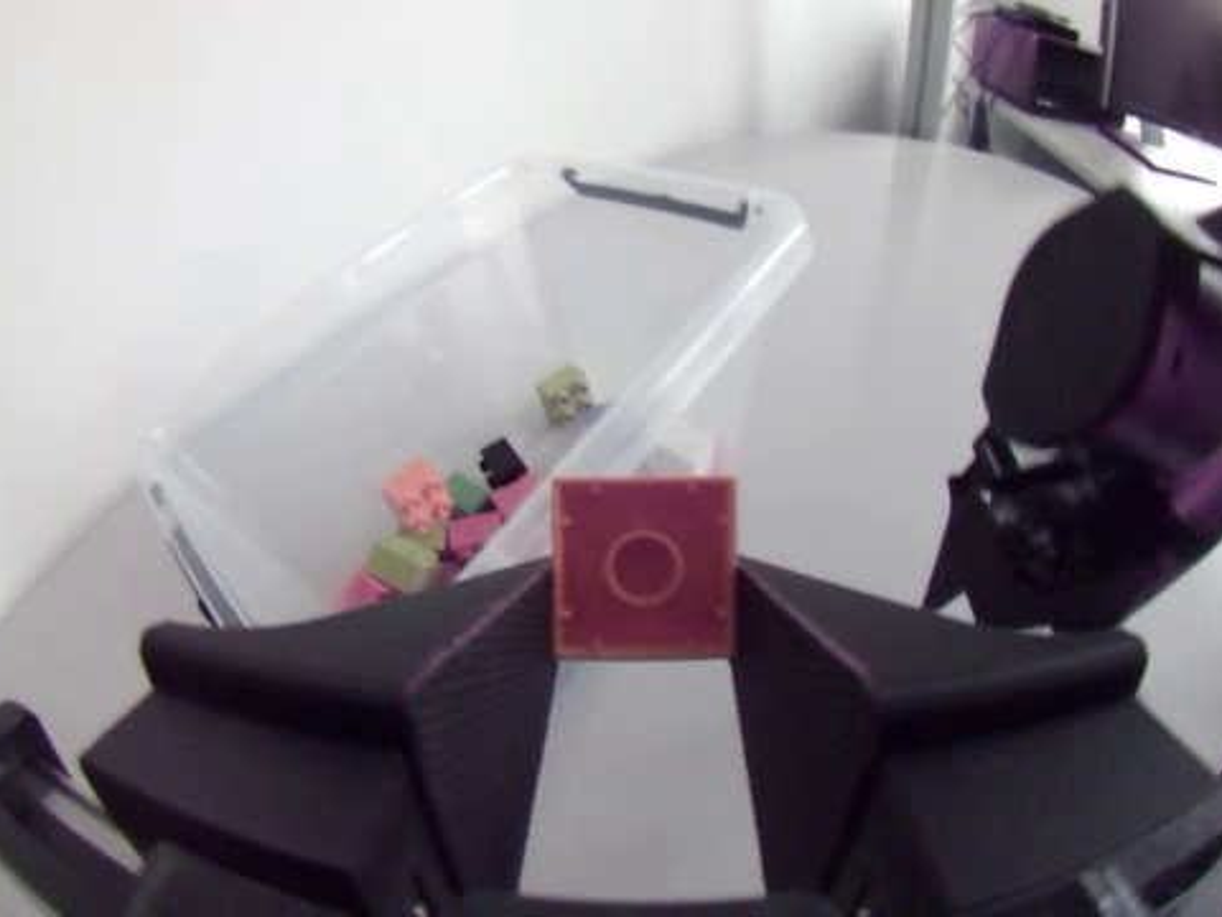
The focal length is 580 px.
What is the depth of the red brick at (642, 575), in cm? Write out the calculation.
Physical size ≈ 3.2 cm
Edges: (642, 477), (642, 658)
Size in pixels = 658 - 477 = 181 px
Distance from the camera = focal length * physical size / size in pixels = 580 * 3.2 / 181 = 10.3 cm
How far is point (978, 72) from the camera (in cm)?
102.1
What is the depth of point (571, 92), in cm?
59.4
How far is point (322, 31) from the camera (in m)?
0.362
